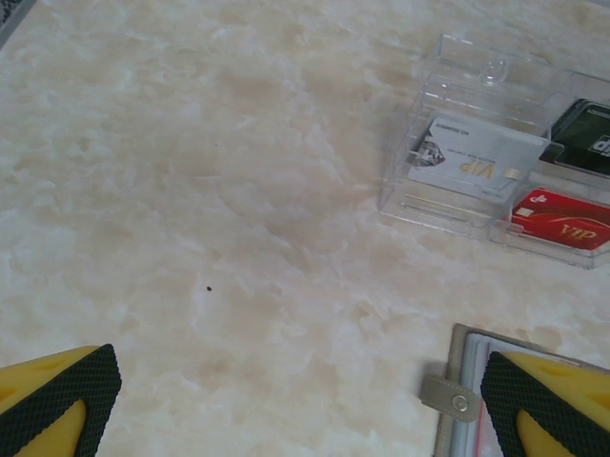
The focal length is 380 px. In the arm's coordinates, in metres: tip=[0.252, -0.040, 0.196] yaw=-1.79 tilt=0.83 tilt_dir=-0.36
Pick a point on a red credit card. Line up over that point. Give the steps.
Red credit card: pixel (575, 223)
Where the gripper would land: (259, 372)
Error right in the image ≈ 0.247 m
Error up in the image ≈ 0.115 m
Image right, in the arm's axes = (cos(yaw), sin(yaw)) = (cos(-1.79), sin(-1.79)) = (-0.217, -0.976)
Image up, in the arm's axes = (-sin(yaw), cos(yaw)) = (0.976, -0.217)
Move = error right × image right + error up × image up = 0.247 × (-0.217, -0.976) + 0.115 × (0.976, -0.217) = (0.059, -0.266) m
Goal = tip + move = (0.252, -0.040) + (0.059, -0.266) = (0.311, -0.306) m
Distance to move = √(0.059² + (-0.266)²) = 0.272 m
Lined up before the move (within 0.02 m)? 0.272 ≥ 0.02, so no
